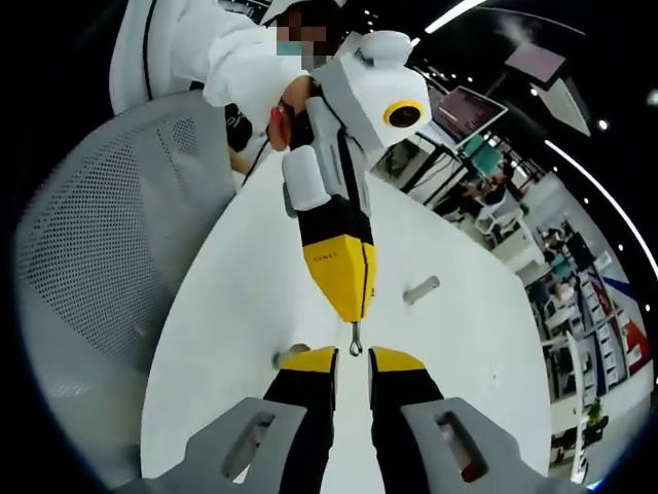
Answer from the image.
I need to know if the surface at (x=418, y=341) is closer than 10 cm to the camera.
No
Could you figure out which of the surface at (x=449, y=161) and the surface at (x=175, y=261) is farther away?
The surface at (x=449, y=161)
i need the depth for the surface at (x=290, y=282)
26.4 cm
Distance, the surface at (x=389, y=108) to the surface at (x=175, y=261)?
26.9 cm
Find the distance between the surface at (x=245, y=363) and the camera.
18.3 cm
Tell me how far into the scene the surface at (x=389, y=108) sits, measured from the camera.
11.3 cm
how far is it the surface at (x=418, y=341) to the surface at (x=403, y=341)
3.4 cm
